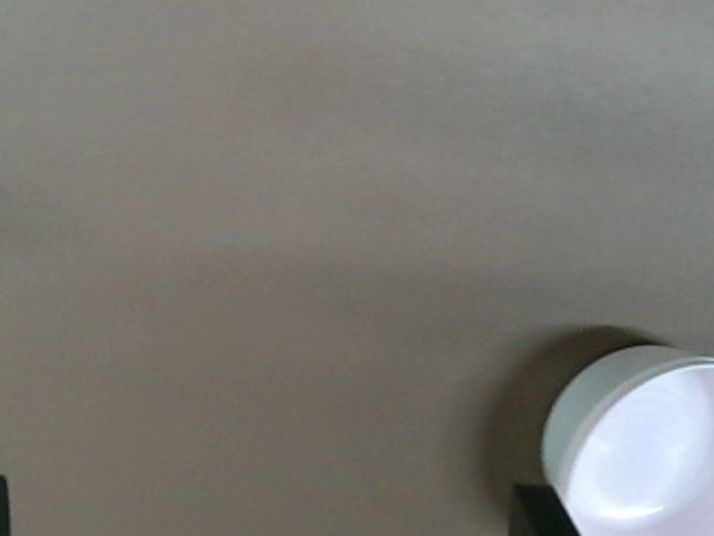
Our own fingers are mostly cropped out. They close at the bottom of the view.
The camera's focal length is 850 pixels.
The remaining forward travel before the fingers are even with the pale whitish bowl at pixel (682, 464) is 23.5 centimetres.
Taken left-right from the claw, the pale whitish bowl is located 18.7 centimetres right.
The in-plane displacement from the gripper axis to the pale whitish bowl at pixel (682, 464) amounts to 18.7 centimetres right and 8.1 centimetres down.
